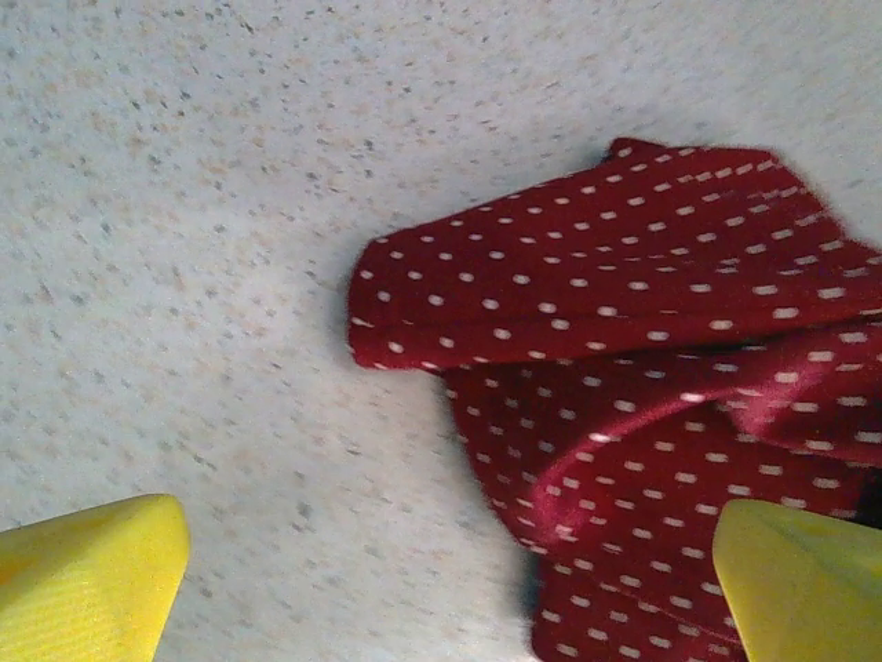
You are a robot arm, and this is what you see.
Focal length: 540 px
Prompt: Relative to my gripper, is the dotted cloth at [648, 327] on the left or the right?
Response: My answer: right.

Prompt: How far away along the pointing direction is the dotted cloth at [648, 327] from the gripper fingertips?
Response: 7.5 cm from the fingertips.

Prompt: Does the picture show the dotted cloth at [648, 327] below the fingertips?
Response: No.

